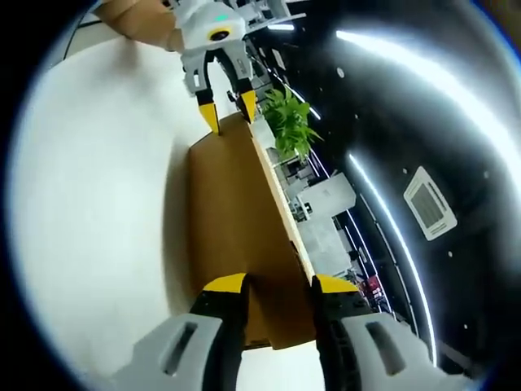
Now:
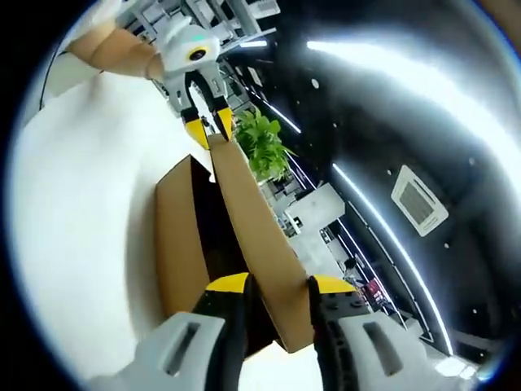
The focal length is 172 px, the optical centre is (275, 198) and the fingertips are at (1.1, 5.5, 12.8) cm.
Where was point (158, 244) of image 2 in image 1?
[191, 208]
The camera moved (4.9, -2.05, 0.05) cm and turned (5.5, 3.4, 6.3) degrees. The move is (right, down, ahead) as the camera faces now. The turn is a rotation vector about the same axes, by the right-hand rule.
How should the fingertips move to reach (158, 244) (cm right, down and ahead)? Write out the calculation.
Same point in image 1: (191, 208)
Lens distortion: too large to triangulate
Depth by eye ~ 19.0 cm
Right of the camera ~ -16.2 cm
Down from the camera ~ 6.4 cm
Offset = (right, down, depth) - fingertips = (-16.2, 6.4, 19.0) - (1.1, 5.5, 12.8) = (-17.3, 0.9, 6.2) cm
Would closing now pinch that exact spot? no
